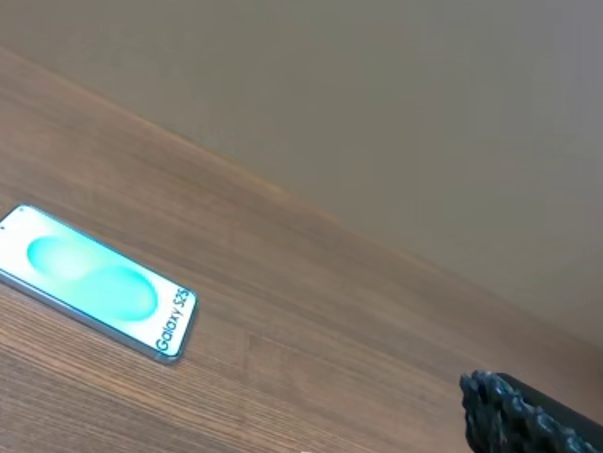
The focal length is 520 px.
What's the camera depth reading for the spot at pixel column 16, row 53? Use inches. Round it. Reply in plain English. The distance from the camera to the spot at pixel column 16, row 53 comes out to 21 in.
Where along the depth axis is the spot at pixel column 120, row 141, counting from the camera? Use inches. Round it. Reply in plain English. The spot at pixel column 120, row 141 is at a depth of 20 in.
Between the spot at pixel column 211, row 48 and the spot at pixel column 208, row 429, which is at greater depth? Reply in plain English. Seen from the camera, of the spot at pixel column 211, row 48 and the spot at pixel column 208, row 429 the further one is the spot at pixel column 211, row 48.
Checking: how far is the spot at pixel column 208, row 429 from the spot at pixel column 211, row 48? Use inches. Round it. Reply in plain English. The distance of the spot at pixel column 208, row 429 from the spot at pixel column 211, row 48 is about 16 in.
For this image, determine the depth of the spot at pixel column 304, row 234. Use inches. Round it. Reply in plain English. The distance from the camera to the spot at pixel column 304, row 234 comes out to 23 in.
From the spot at pixel column 16, row 53, how far is the spot at pixel column 120, row 141? Use inches. Round it. Reply in plain English. A string stretched from the spot at pixel column 16, row 53 to the spot at pixel column 120, row 141 would measure 7 in.
Can you tell how far the spot at pixel column 250, row 327 is from the camera? Use inches. Round it. Reply in plain English. Along the camera's viewing axis, the spot at pixel column 250, row 327 is 16 in out.
